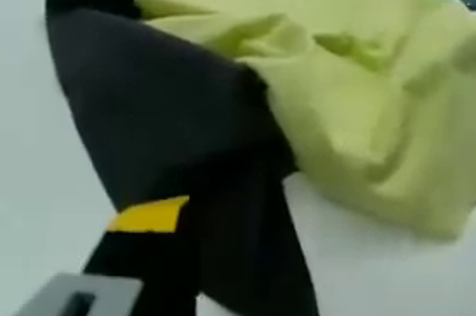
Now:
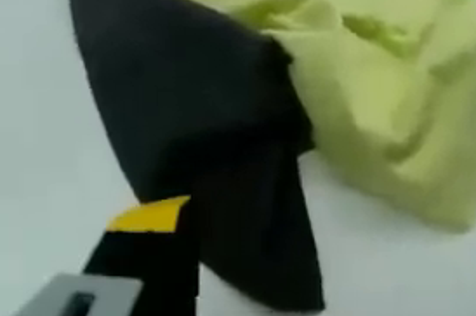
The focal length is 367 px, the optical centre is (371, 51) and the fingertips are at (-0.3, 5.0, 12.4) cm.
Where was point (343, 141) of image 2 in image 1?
[323, 163]
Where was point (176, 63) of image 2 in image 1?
[154, 96]
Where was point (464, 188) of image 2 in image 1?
[445, 199]
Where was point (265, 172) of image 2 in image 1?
[251, 194]
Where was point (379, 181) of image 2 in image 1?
[363, 198]
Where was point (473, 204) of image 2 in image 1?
[459, 212]
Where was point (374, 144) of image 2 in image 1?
[353, 166]
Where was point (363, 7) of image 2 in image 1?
[336, 25]
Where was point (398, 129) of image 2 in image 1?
[376, 149]
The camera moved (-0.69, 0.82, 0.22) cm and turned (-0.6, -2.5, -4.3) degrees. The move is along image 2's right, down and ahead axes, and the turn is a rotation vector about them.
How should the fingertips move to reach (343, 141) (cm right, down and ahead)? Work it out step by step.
In image 1: (323, 163)
Lens distortion: too large to triangulate
Depth by eye ≈ 17.7 cm
Right of the camera = (x - centre x) · depth / focal length = (343 - 371) · 17.7 / 367 = -1.4 cm
Down from the camera = (y - centre y) · depth / focal length = (141 - 51) · 17.7 / 367 = 4.3 cm
From the fingertips = (right, down, depth) - fingertips = (-1.4, 4.3, 17.7) - (-0.3, 5.0, 12.4) = (-1.1, -0.7, 5.3) cm
If I closed now, would that point be between the fingertips? no
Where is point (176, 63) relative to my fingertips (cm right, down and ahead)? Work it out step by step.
In image 1: (154, 96)
Lens distortion: too large to triangulate
Depth by eye ≈ 18.7 cm
Right of the camera ≈ -11.1 cm
Down from the camera ≈ 0.7 cm
From the fingertips = (right, down, depth) - fingertips = (-11.1, 0.7, 18.7) - (-0.3, 5.0, 12.4) = (-10.8, -4.3, 6.3) cm
If I closed now, would that point be between the fingertips? no
